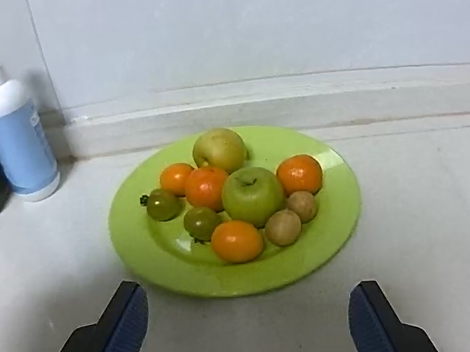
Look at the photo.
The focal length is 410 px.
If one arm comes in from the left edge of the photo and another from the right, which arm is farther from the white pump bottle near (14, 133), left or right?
right
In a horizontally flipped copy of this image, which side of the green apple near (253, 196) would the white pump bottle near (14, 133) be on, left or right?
right
